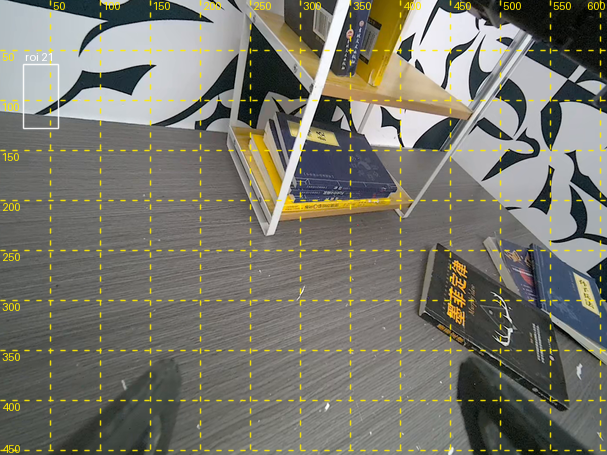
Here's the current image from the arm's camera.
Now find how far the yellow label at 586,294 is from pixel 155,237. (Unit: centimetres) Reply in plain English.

approx 74.2 cm

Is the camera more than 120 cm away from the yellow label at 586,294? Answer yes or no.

No.

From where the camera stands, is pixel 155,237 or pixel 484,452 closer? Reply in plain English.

Should be pixel 484,452.

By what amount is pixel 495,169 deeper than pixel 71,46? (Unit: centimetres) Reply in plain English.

42.3 cm, approximately.

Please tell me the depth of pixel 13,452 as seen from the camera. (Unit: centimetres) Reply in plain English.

Approximately 21.0 cm.

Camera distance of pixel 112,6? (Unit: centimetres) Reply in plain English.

The depth is 39.3 cm.

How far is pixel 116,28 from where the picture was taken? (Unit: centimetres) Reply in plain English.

41.1 cm or so.

